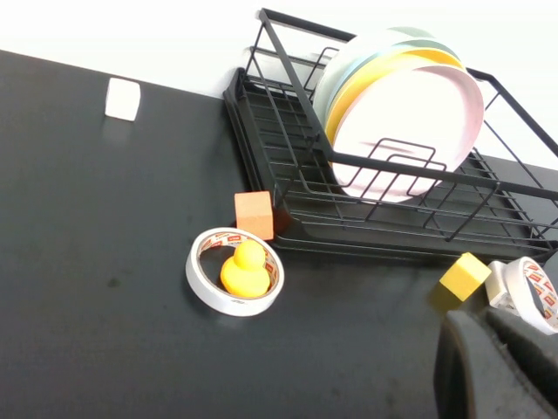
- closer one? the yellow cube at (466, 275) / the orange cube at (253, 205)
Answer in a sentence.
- Comparing the yellow cube at (466, 275) and the orange cube at (253, 205), the smaller distance from the camera belongs to the orange cube.
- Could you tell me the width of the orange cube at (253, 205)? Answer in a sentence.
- To grasp the orange cube at (253, 205), the gripper must open about 0.036 meters.
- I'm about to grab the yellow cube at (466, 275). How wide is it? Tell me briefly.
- The width of the yellow cube at (466, 275) is 0.049 meters.
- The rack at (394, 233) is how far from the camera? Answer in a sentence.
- From where the picture was taken, the rack at (394, 233) is about 0.635 meters away.
